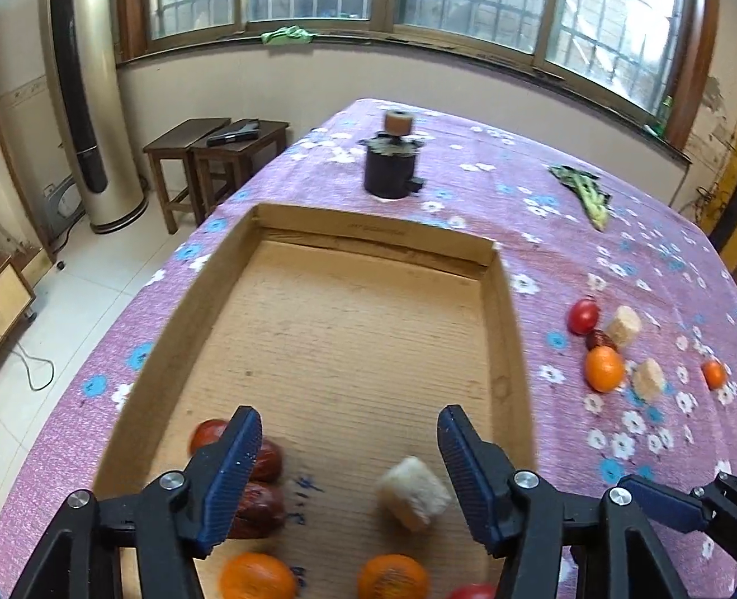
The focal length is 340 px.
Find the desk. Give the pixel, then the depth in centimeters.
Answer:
[579,225], 39.5 centimeters

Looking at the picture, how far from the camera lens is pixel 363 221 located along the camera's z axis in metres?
0.270

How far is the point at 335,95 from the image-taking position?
1.222 metres

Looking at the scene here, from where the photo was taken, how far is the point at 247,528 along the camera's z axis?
122 mm

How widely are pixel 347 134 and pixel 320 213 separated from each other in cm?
28.3

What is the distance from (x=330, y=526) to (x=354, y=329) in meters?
0.129

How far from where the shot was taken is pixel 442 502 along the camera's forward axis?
13.9 cm

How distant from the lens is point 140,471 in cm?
13.9

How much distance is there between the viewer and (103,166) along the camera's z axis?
1.246 meters

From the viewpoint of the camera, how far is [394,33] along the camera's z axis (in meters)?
1.085

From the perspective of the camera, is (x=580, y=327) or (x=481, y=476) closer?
(x=481, y=476)

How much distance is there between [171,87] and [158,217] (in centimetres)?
70.4

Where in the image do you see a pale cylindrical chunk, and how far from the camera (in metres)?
(414,493), 0.139 metres

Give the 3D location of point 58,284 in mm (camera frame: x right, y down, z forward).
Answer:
(-1504, -105, 1178)

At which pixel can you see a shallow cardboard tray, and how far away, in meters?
(509, 348), 0.213 meters

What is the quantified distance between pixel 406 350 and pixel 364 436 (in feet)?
0.224

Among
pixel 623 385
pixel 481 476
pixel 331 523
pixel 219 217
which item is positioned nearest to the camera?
pixel 481 476

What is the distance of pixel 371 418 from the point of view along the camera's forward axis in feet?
0.622

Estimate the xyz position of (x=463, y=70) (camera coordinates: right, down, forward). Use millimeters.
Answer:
(362, -854, 1045)

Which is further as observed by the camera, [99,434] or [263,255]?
[263,255]
